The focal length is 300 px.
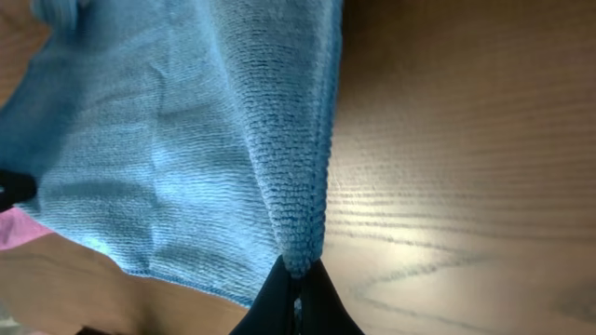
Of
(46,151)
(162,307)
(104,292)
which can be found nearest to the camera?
(46,151)

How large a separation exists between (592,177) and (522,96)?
0.181 feet

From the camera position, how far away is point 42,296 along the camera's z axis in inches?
22.97

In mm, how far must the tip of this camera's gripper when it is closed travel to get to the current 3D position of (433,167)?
131

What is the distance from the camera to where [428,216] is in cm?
20.0

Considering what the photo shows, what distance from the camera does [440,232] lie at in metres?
0.20

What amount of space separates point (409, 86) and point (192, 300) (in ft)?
1.10

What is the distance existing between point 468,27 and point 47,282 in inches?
28.54

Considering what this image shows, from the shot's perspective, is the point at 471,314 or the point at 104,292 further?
the point at 104,292

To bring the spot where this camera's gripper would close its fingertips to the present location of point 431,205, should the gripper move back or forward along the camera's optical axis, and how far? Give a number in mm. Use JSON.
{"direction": "forward", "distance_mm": 102}

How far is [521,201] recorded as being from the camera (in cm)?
17.3

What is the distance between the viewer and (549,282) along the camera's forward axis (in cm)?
18.2

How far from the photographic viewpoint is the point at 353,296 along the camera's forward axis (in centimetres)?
25.2

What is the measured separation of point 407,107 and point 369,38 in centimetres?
4.7

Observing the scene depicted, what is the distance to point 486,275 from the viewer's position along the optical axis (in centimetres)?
19.8

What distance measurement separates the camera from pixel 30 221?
394 millimetres

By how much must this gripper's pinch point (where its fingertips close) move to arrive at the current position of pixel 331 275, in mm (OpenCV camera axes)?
(31, 57, 159)

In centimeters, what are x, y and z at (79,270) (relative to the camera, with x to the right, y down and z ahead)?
(-33.7, 16.3, 46.7)

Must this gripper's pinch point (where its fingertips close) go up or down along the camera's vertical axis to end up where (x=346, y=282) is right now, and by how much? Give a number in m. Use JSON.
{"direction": "down", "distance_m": 0.062}

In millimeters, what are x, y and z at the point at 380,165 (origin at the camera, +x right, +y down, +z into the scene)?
(57, -1, 202)

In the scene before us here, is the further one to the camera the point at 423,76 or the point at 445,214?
the point at 445,214

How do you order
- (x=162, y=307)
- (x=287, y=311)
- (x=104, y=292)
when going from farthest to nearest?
(x=104, y=292), (x=162, y=307), (x=287, y=311)

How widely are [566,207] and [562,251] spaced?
0.095ft

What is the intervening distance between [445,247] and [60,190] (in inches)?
10.93

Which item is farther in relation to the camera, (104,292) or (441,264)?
(104,292)

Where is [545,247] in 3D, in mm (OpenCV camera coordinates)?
(148, 48, 177)

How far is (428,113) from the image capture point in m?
0.18
